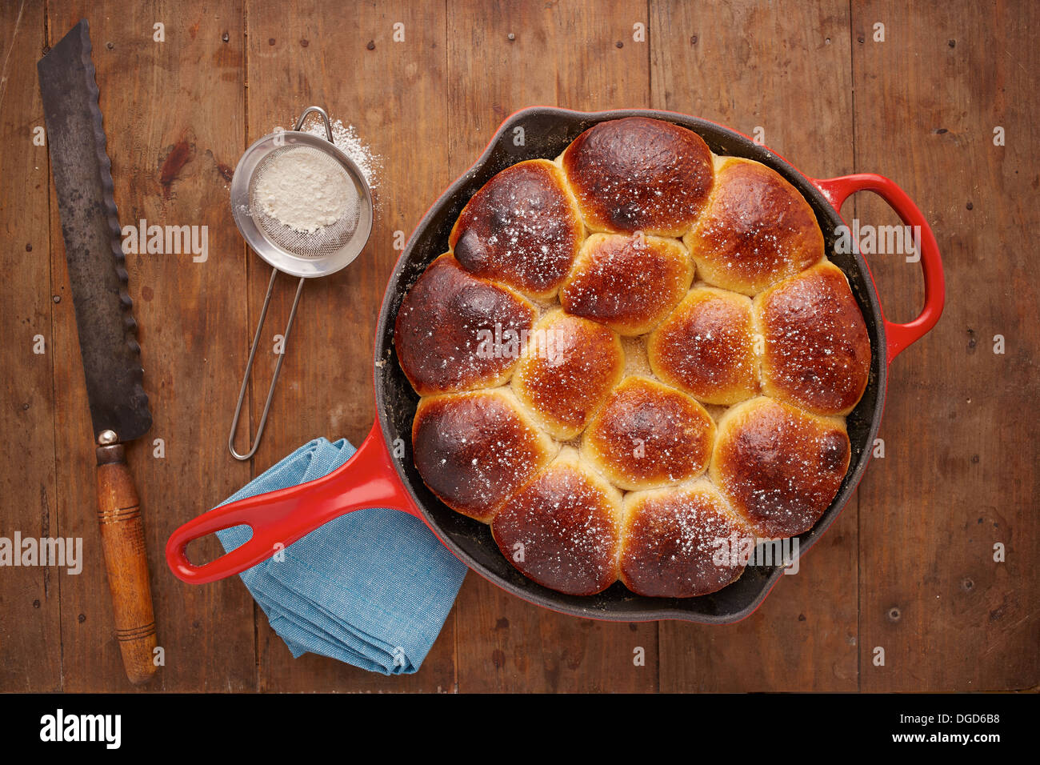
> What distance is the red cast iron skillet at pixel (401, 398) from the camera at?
Estimated at 46.4 cm.
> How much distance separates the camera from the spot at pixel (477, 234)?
Estimated at 42.4 cm.
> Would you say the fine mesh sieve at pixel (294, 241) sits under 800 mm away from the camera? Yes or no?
Yes.
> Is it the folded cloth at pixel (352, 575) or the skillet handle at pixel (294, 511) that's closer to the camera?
The skillet handle is closer to the camera.
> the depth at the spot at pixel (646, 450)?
Maybe 41.5 cm.
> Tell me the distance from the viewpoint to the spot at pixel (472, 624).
52.4 cm.
